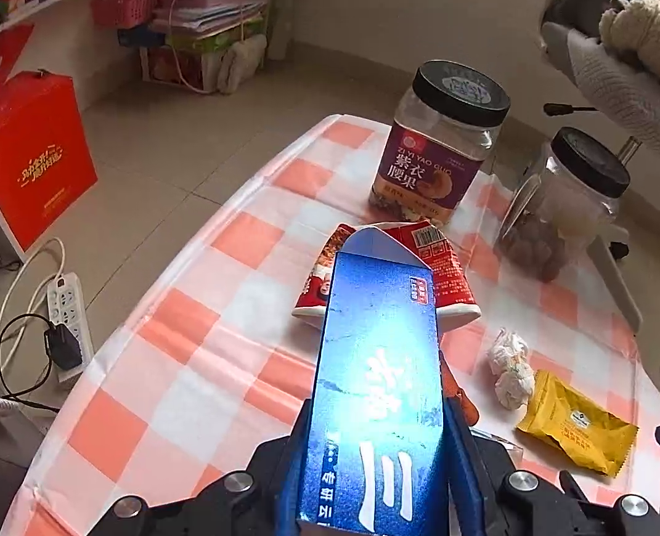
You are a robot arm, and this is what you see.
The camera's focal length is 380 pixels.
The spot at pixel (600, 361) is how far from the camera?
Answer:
Its depth is about 13.3 inches.
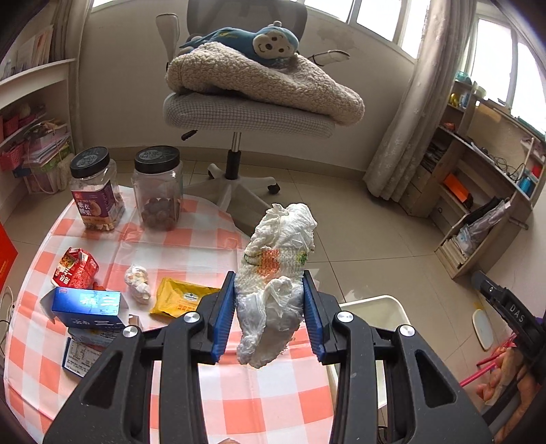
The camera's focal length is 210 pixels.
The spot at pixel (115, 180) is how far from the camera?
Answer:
Its depth is about 14.2 inches.
